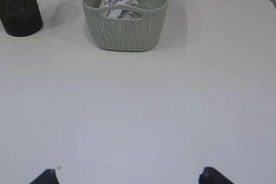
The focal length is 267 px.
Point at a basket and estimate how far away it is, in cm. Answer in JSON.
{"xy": [124, 23], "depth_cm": 46.3}
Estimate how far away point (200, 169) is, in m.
0.362
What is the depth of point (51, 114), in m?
0.424
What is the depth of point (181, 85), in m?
0.461
